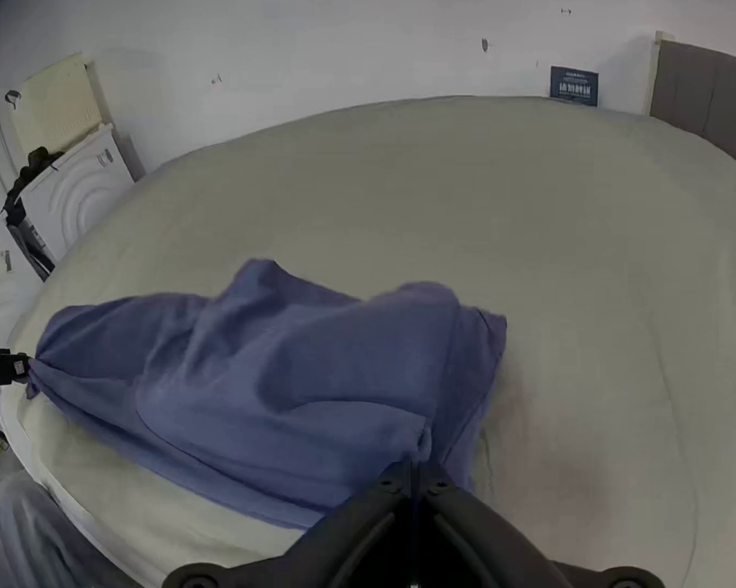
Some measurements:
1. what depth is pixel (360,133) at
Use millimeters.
600
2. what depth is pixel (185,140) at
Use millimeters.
1151
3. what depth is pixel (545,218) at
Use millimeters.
266
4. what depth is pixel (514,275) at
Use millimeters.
221
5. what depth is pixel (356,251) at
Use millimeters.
281
